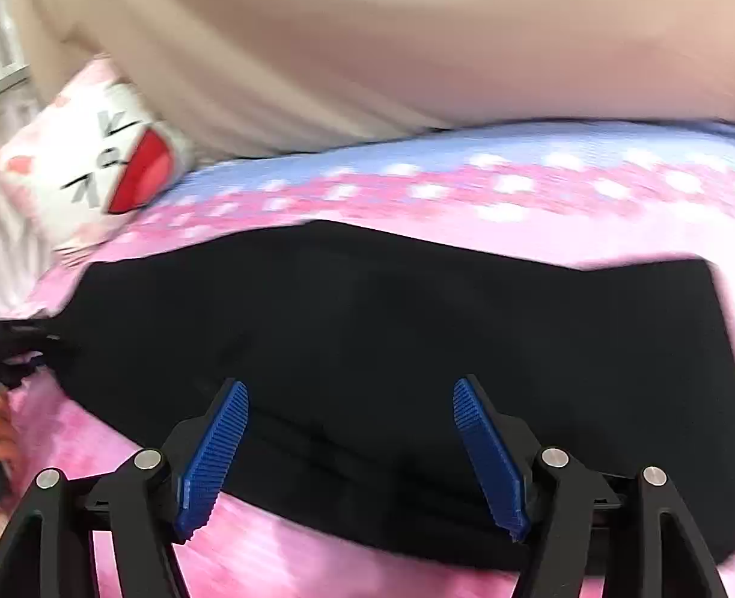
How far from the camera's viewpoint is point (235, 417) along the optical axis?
0.102 meters

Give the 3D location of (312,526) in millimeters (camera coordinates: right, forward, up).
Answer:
(-25, 157, -112)

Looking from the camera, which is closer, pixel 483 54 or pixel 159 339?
pixel 159 339

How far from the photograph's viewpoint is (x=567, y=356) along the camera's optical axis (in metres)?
0.184

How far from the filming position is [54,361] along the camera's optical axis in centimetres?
29.3

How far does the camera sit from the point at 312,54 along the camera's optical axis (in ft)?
1.311

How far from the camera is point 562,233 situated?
10.89 inches

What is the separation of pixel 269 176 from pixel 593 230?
0.466m

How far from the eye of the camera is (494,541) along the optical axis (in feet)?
0.418

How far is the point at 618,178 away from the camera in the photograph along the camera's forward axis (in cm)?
30.9

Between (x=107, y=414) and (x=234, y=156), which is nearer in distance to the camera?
(x=107, y=414)

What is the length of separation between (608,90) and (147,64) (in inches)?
28.35

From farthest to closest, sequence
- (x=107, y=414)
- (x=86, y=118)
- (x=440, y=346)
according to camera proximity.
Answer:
1. (x=86, y=118)
2. (x=107, y=414)
3. (x=440, y=346)

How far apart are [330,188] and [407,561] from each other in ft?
1.354

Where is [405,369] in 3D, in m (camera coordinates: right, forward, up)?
(0.022, 0.210, -0.040)

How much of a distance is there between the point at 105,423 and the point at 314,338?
200mm

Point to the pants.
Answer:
(408, 324)

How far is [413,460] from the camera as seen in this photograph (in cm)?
16.5
